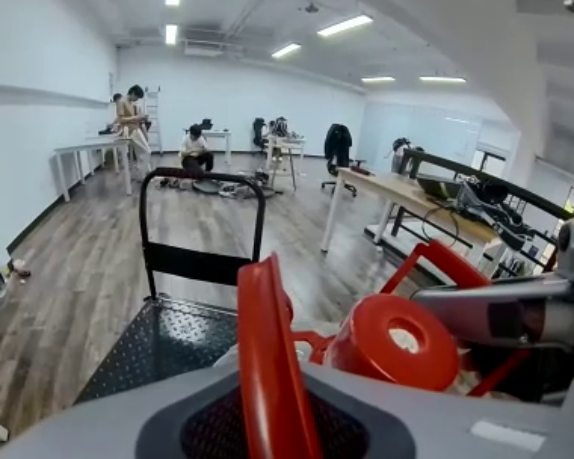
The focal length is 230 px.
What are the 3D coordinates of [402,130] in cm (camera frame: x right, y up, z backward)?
(328.4, 281.3, -594.0)

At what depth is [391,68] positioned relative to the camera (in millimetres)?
5625

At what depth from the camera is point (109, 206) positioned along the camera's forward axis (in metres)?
2.278

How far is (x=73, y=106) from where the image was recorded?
236.8cm

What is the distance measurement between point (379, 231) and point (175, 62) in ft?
20.153

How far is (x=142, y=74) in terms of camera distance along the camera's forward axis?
445.2 cm

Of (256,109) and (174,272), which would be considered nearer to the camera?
(174,272)

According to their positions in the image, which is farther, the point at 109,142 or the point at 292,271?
the point at 109,142

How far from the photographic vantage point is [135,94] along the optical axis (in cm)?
263.0

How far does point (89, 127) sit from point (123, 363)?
14.971 ft

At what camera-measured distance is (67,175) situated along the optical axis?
2.369 meters

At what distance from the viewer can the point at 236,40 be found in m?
4.854

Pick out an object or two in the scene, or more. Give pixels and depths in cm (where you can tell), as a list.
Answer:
- cart (172, 329): 85.3 cm
- red cap (395, 343)

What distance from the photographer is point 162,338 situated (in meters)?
0.798

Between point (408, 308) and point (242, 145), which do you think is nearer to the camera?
point (408, 308)

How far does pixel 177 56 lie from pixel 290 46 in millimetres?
2843

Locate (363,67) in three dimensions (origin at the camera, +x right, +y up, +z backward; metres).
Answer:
(2.351, 4.874, -6.001)

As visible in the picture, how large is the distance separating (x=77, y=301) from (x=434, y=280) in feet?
8.896
